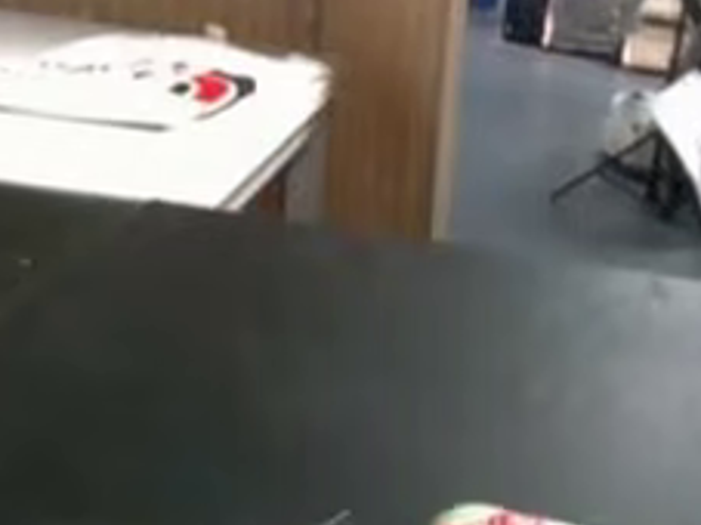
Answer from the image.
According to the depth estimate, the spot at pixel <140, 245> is 58 cm from the camera.
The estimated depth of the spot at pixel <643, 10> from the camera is 594 cm.
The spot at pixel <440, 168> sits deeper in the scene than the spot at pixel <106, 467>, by 68 cm.
